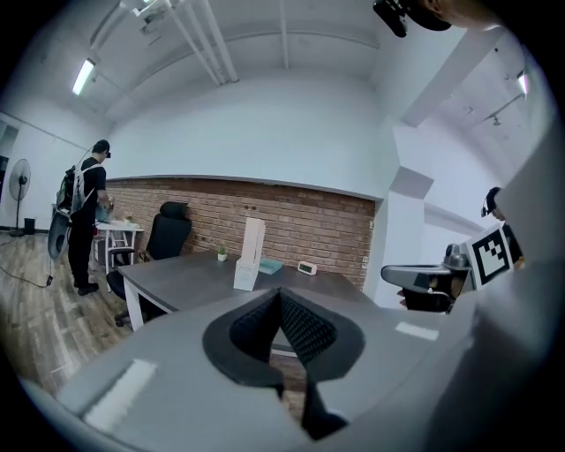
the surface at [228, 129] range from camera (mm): 1090
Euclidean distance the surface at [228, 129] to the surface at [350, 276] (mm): 1783
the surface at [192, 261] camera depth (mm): 741
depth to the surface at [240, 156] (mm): 1052
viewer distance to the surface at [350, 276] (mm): 1040
